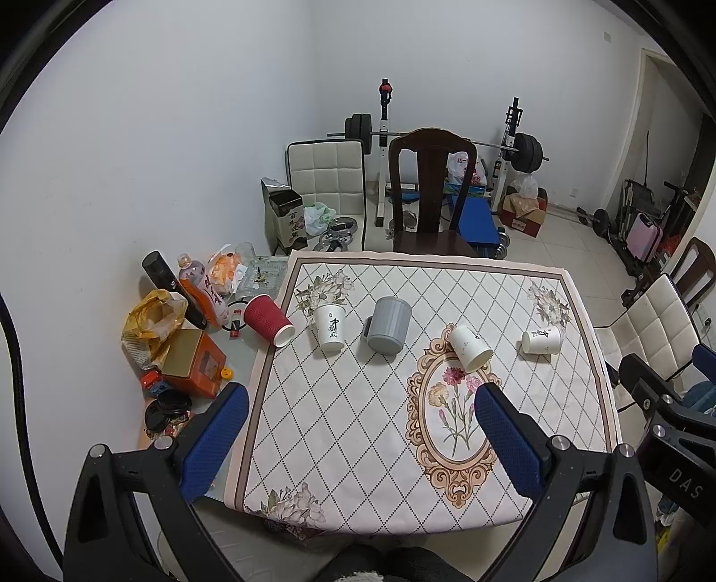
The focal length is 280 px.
Is the grey mug the wrong answer to 'which is more to the right in this image, the grey mug or the red paper cup at <267, 321>?'
Answer: no
Suppose this picture is shown in an ordinary, unmirrored preview. Does the red paper cup at <267, 321> appear on the left or right side of the grey mug?
Answer: left
